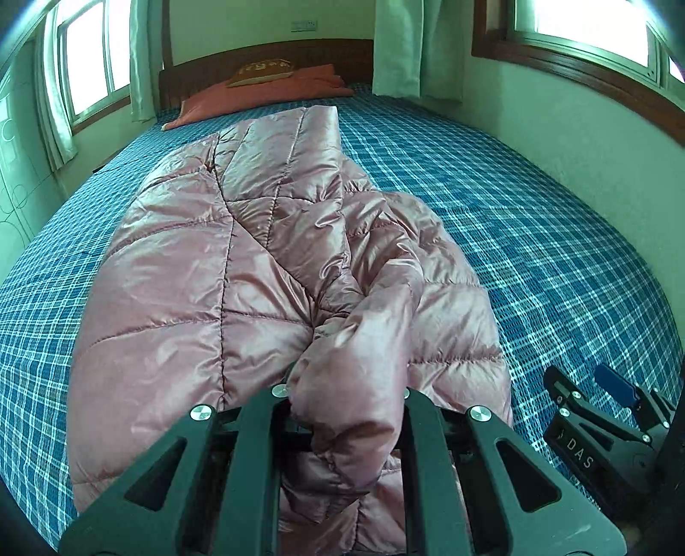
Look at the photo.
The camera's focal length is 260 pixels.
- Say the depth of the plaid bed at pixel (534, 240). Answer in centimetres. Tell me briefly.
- Around 29.0 centimeters.
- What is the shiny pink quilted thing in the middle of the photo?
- It is a puffy padded jacket or coat.
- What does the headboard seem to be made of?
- Dark brown wood
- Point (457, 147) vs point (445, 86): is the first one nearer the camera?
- Yes
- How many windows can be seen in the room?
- Two windows can be seen.
